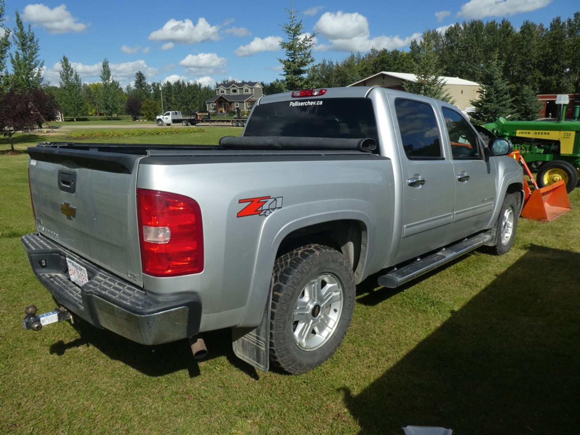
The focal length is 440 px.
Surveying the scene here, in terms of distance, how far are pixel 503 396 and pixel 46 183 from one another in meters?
3.46

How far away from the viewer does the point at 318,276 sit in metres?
3.05

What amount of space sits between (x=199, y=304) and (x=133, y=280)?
1.34 feet

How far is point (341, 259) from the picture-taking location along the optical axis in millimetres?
3166

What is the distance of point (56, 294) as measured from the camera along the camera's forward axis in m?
2.91

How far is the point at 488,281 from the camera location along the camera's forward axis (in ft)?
16.1

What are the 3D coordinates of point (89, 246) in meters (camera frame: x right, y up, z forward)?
(-1.26, -0.18, 2.77)

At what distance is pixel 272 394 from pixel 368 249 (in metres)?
1.27

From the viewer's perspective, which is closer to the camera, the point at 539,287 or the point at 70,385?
the point at 70,385

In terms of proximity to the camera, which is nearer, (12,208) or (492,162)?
(492,162)

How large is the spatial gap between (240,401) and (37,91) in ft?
113

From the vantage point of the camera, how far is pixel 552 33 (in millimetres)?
55156

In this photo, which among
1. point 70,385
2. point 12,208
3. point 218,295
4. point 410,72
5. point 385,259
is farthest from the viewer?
point 410,72

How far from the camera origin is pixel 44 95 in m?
30.8

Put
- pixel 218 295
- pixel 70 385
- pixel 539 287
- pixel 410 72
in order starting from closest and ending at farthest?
pixel 218 295
pixel 70 385
pixel 539 287
pixel 410 72

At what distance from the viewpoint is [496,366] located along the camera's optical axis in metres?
3.27

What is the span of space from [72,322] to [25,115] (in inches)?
817

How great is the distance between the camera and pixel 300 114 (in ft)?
13.7

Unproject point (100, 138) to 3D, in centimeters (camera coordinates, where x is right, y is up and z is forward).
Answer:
(-1305, 543, 3033)

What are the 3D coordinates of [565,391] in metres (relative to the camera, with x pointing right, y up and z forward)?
(1.85, -1.17, 2.96)

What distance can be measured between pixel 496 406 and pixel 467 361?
0.52 meters

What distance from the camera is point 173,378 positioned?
310cm

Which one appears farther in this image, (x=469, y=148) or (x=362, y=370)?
(x=469, y=148)
